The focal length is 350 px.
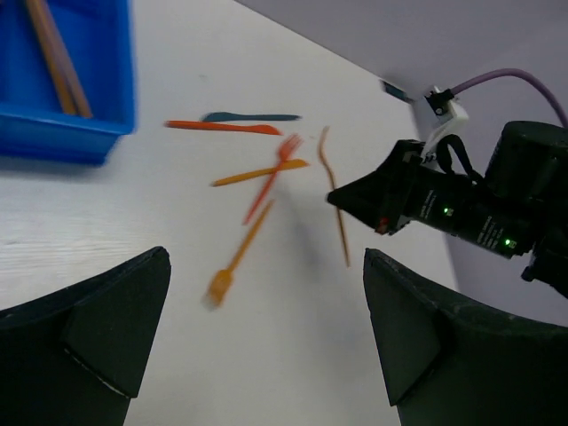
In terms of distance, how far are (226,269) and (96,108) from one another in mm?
223

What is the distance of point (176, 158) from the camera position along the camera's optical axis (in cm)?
41.4

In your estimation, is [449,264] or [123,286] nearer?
[123,286]

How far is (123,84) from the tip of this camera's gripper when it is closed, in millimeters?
244

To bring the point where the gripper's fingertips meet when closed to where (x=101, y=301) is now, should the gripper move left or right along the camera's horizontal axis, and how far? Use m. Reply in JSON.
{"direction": "left", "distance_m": 0.042}

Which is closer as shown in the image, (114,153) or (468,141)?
(114,153)

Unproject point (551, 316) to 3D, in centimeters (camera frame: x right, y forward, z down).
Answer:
(54.3, 68.2, 19.8)

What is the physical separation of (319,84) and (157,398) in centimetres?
55.5

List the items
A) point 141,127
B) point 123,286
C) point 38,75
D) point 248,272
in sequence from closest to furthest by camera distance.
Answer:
point 123,286 → point 38,75 → point 141,127 → point 248,272

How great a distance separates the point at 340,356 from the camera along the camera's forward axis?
1.624 ft

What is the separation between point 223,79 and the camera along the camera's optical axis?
49.6 cm

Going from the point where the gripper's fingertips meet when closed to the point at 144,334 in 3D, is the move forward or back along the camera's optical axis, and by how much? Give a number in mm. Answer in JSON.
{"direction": "back", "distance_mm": 27}

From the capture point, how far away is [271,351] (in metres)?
0.425

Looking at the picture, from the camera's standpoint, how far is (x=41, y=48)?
0.342m

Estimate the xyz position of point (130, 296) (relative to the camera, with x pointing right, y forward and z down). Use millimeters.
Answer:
(-47, 111, 26)

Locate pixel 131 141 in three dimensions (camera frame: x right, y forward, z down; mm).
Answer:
(-161, 384, -83)

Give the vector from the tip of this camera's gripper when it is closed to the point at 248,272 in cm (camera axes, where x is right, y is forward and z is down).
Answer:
(-3.1, 28.6, 5.3)

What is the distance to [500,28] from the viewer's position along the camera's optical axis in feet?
2.337

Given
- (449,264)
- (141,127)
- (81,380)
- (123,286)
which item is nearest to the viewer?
(81,380)

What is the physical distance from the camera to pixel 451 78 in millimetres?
858

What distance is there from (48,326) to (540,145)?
32.2cm

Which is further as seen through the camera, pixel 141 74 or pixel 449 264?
pixel 449 264

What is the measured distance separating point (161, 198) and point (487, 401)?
0.370 meters

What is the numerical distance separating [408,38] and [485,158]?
32.4 centimetres

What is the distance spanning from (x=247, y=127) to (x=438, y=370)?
45.8 centimetres

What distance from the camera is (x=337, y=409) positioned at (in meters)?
0.466

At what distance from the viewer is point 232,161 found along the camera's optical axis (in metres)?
0.466
